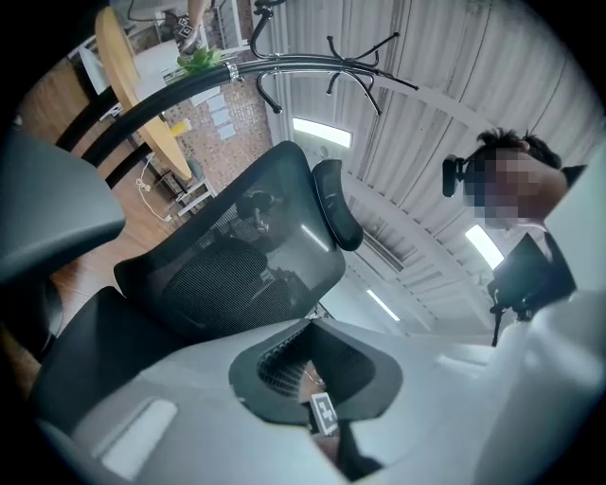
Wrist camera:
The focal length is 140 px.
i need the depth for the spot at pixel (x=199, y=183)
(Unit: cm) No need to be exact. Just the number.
208
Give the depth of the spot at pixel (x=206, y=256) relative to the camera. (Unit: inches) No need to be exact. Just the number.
9
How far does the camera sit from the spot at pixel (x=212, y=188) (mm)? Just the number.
2186
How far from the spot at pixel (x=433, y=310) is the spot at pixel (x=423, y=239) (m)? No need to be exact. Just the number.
1.99
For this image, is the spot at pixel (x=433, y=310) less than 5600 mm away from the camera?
yes
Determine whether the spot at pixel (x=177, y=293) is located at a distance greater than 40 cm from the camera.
no
